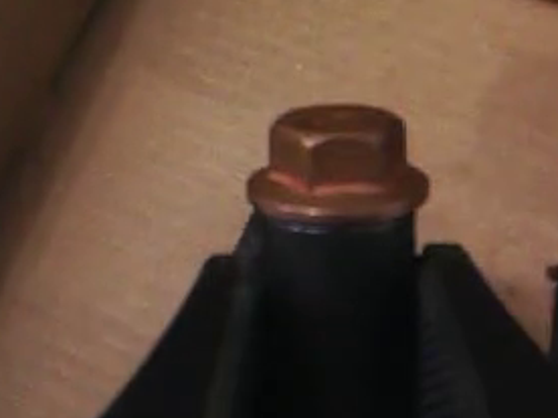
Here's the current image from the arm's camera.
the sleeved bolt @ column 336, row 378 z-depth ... 11.0 centimeters.
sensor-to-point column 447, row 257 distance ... 11.8 centimeters.
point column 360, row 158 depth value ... 10.5 centimeters.
